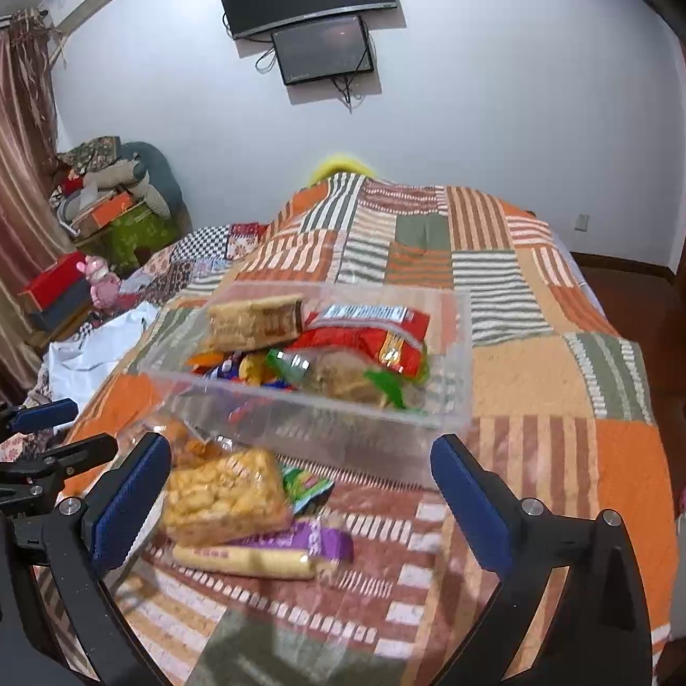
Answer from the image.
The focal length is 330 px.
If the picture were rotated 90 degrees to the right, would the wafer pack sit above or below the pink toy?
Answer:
Below.
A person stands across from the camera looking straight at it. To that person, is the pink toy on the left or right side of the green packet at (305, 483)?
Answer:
Right.
